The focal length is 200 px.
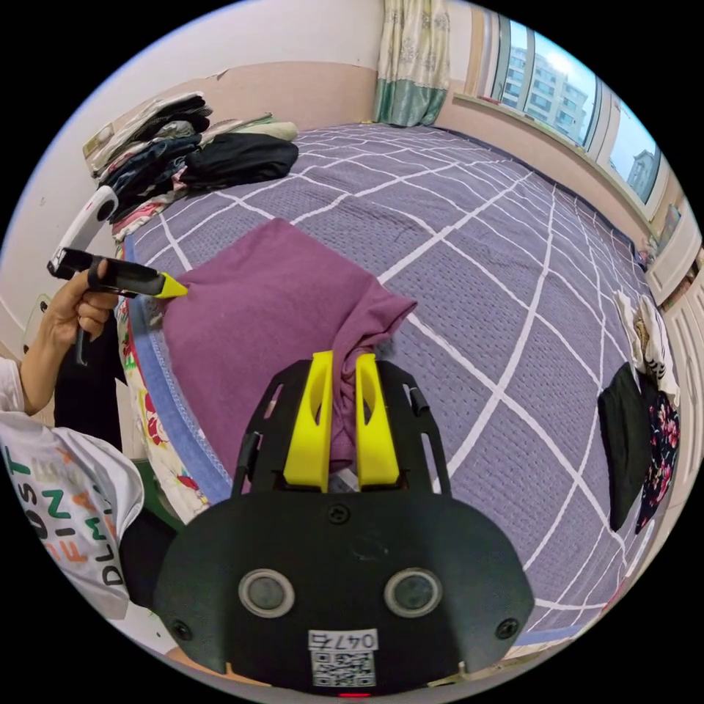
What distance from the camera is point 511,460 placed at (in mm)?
155

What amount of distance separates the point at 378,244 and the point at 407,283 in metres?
0.079

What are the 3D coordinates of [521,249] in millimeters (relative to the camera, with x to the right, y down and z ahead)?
(335, -211, 288)

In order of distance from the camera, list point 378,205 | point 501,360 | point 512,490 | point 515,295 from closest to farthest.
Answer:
point 512,490 → point 501,360 → point 515,295 → point 378,205

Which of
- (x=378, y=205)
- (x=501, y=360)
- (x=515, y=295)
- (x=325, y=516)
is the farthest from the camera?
(x=378, y=205)

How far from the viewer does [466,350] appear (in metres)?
0.202

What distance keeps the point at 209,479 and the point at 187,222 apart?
49.0cm

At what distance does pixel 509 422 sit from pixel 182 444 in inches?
12.97

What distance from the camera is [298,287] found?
0.649ft

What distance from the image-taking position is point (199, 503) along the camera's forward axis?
140mm

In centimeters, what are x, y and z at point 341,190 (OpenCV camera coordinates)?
(-2.1, -32.9, 32.7)

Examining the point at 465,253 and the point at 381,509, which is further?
the point at 465,253

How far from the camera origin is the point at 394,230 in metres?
0.277

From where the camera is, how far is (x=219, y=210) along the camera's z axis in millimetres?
310

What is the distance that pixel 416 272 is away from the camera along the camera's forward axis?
0.242 m

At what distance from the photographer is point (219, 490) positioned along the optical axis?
0.444 ft

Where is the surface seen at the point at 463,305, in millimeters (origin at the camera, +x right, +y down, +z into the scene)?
(138, -63, 226)

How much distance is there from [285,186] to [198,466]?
0.508 m

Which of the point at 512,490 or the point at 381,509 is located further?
the point at 512,490

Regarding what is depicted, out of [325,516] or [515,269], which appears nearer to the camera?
[325,516]

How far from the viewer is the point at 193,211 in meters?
0.320

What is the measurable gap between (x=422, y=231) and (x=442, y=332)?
0.186 m

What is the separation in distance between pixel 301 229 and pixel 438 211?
0.255m
